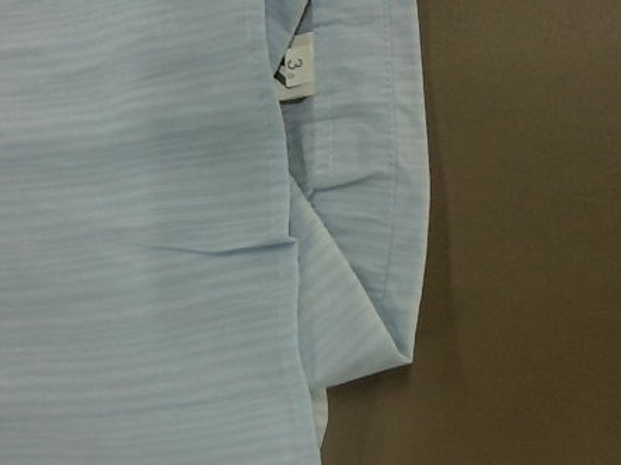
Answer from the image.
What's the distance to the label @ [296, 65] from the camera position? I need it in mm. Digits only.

248

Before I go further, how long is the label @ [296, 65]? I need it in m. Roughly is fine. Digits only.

0.02

